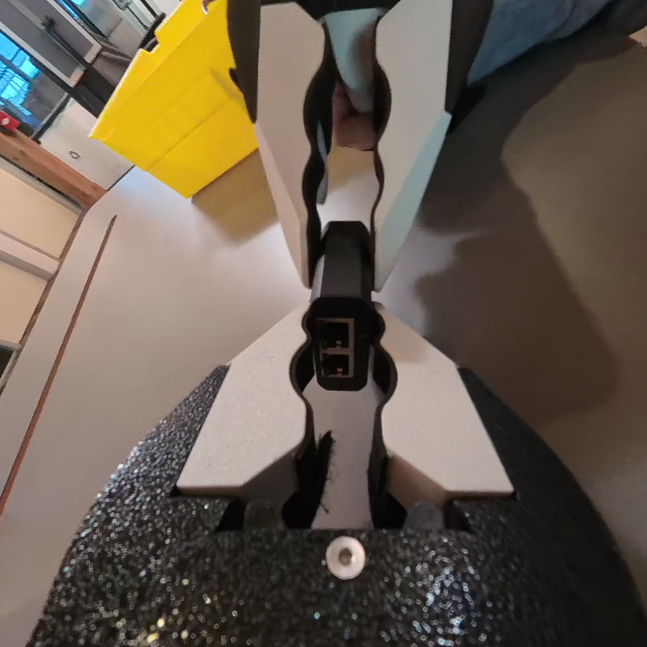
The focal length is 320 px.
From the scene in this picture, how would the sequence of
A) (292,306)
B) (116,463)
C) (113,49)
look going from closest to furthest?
(292,306) < (116,463) < (113,49)

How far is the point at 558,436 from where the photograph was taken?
0.340 feet

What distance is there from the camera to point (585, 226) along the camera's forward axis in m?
0.129

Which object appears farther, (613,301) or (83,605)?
(613,301)

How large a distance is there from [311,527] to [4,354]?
4436 mm

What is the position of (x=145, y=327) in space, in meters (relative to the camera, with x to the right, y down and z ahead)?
(-0.174, 0.006, 0.325)

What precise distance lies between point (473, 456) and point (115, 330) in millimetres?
393

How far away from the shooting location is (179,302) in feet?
1.010

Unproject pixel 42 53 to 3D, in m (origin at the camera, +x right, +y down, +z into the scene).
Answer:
(-1.137, -1.092, 1.422)

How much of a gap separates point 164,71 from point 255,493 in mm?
356

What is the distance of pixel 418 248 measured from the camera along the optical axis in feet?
0.576

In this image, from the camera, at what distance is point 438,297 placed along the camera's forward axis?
154mm

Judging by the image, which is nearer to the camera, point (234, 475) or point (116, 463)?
point (234, 475)

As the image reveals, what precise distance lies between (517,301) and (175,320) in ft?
0.887

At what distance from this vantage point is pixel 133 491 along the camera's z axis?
0.063 meters

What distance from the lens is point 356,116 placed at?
170 mm

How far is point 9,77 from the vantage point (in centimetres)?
395.4
